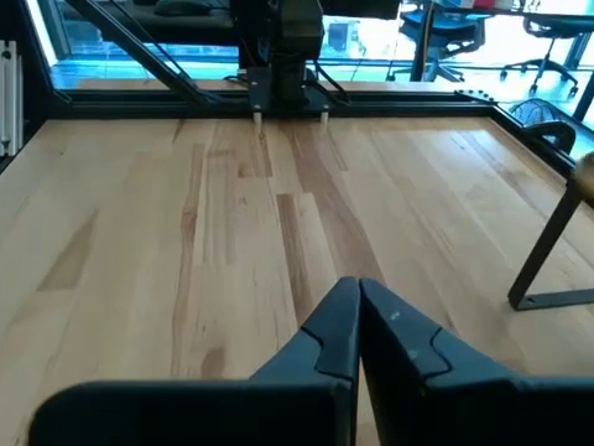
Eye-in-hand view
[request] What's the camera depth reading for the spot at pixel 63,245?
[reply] I'd estimate 394 millimeters.
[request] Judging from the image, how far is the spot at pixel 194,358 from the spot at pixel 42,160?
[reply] 369 millimeters
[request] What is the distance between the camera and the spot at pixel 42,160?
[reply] Close to 518 millimeters.
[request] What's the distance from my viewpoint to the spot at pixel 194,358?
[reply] About 300 millimeters from the camera.
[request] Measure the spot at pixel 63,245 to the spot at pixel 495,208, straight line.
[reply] My estimate is 468 millimeters.
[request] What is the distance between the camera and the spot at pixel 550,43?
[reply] Roughly 3391 millimeters from the viewpoint.
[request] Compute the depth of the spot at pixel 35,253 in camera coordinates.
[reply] Somewhere near 384 millimeters.
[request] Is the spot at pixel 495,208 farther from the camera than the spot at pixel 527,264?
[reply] Yep.
